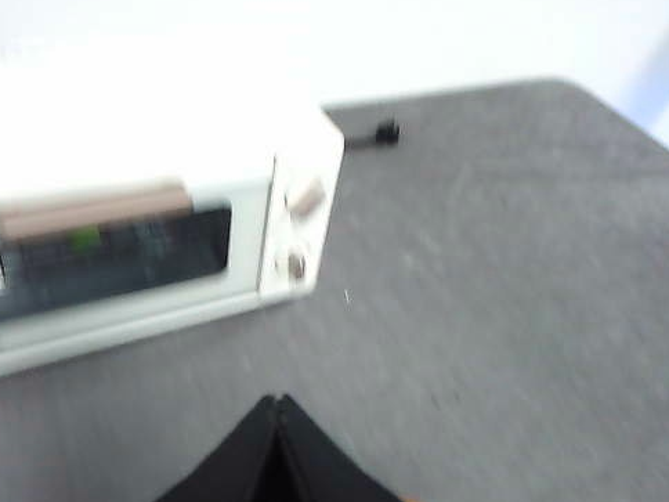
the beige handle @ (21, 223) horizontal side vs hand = left
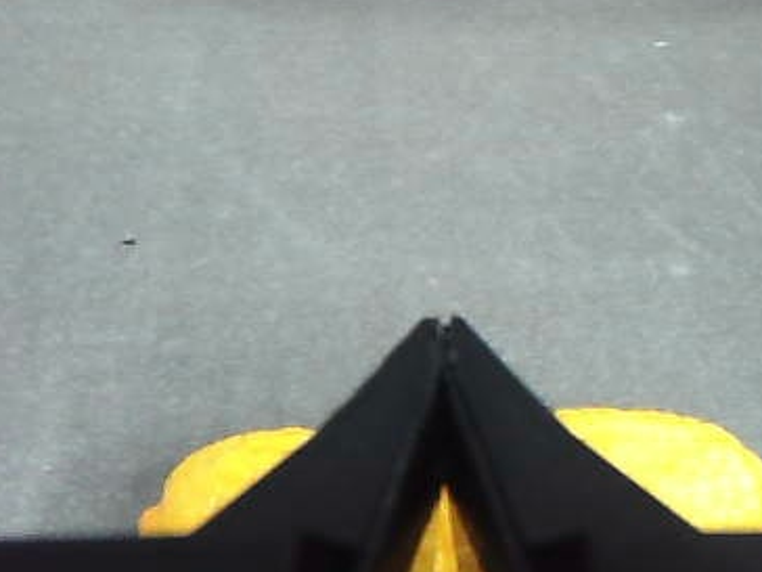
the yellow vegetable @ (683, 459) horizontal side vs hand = right
